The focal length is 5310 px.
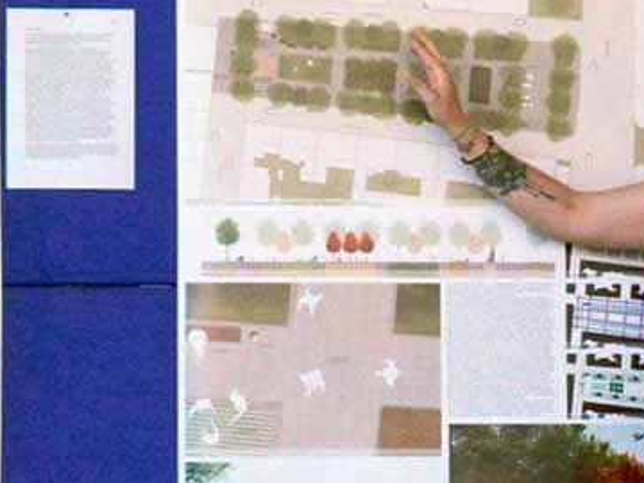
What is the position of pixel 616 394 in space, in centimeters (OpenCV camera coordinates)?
(51, 27, 922)

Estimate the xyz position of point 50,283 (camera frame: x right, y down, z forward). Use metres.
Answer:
(-0.46, 0.07, 9.11)

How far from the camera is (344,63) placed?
9213 mm

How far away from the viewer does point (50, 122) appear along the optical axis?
9107mm

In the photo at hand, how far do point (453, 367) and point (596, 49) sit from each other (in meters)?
0.62

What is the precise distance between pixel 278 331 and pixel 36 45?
25.3 inches

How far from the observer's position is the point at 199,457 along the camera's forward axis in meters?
9.11

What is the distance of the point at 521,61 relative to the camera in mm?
9283

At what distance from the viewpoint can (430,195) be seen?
9231mm

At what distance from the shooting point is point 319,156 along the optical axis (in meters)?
9.20

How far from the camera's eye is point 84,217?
9113 mm

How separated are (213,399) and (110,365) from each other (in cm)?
19

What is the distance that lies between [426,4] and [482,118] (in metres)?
0.22

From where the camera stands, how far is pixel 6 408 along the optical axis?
29.8ft

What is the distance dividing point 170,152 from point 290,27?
0.31 meters

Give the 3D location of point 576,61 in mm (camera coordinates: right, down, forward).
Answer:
(446, -315, 9289)

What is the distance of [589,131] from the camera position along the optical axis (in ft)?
30.5

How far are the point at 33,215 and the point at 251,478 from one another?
1.93ft
